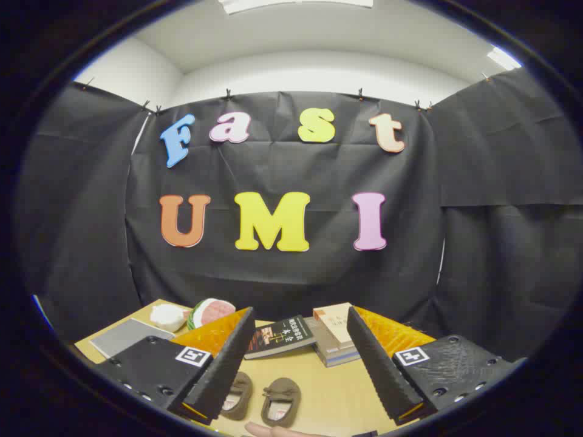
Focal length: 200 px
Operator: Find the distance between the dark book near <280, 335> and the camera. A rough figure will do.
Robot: The camera sees the dark book near <280, 335> at a depth of 22 inches.
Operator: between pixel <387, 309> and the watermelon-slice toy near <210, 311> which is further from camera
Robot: Of pixel <387, 309> and the watermelon-slice toy near <210, 311>, the more distant from the viewpoint is pixel <387, 309>.
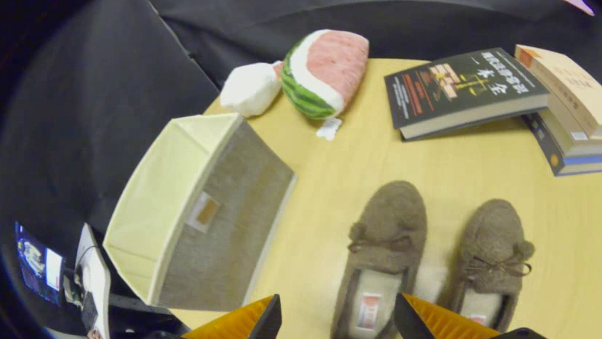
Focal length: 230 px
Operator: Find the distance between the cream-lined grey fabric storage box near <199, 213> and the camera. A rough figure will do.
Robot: The camera sees the cream-lined grey fabric storage box near <199, 213> at a depth of 9 inches.
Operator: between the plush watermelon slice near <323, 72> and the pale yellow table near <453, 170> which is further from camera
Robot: Of the plush watermelon slice near <323, 72> and the pale yellow table near <453, 170>, the more distant from the viewpoint is the plush watermelon slice.
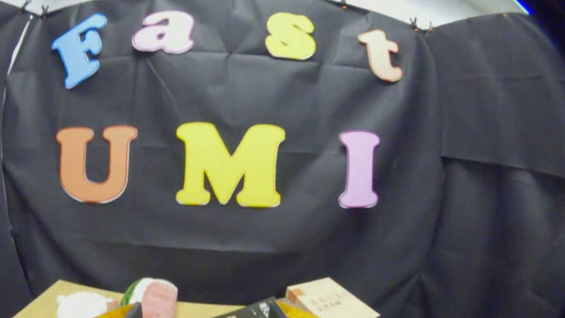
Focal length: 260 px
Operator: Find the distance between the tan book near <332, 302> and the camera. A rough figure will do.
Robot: The camera sees the tan book near <332, 302> at a depth of 23 inches.
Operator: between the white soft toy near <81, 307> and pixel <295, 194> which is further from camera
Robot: Of the white soft toy near <81, 307> and pixel <295, 194>, the more distant from the viewpoint is pixel <295, 194>.
